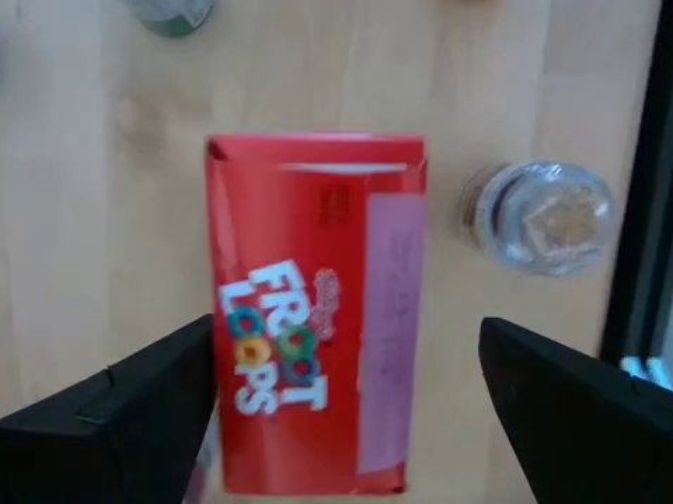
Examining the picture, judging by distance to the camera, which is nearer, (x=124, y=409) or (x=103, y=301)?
(x=124, y=409)

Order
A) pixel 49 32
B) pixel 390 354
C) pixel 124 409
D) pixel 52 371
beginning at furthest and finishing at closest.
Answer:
pixel 52 371 → pixel 49 32 → pixel 390 354 → pixel 124 409

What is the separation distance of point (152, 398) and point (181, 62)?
164 mm

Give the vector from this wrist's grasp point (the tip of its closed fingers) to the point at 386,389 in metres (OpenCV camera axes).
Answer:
(0.006, 0.006, -0.022)

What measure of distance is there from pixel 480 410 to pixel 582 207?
0.12 metres

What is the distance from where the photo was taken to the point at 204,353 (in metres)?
0.09

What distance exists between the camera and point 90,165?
193 millimetres

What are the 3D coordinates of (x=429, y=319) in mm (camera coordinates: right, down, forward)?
(44, 32, 219)

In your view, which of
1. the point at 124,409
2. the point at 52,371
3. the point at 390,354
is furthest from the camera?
the point at 52,371

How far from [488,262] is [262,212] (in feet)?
0.53

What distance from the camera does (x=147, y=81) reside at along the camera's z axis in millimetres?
190

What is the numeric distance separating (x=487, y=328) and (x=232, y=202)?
0.06 m

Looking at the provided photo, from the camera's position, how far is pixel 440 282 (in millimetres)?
216

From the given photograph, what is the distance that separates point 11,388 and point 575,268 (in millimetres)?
251

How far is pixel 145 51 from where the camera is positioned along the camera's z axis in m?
0.19

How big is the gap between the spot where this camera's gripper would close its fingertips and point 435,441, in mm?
150

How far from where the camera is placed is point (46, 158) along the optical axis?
0.628 ft

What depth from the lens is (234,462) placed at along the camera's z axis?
0.09 metres

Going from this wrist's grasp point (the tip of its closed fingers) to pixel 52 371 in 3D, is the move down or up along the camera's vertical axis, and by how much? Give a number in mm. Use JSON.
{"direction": "down", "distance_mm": 38}

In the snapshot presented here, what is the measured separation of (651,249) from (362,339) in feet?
0.64

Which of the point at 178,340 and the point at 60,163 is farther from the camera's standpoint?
the point at 60,163

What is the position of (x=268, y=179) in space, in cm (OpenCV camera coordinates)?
(-1.2, -1.3, 7.9)

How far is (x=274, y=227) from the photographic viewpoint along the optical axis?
0.262 ft

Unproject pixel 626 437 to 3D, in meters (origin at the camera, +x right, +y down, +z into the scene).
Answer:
(0.040, 0.026, 0.065)

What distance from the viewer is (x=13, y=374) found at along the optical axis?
0.678 ft

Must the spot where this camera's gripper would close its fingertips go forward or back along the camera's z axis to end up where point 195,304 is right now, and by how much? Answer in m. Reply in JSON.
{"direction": "forward", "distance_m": 0.098}

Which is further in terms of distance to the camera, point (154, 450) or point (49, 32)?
point (49, 32)
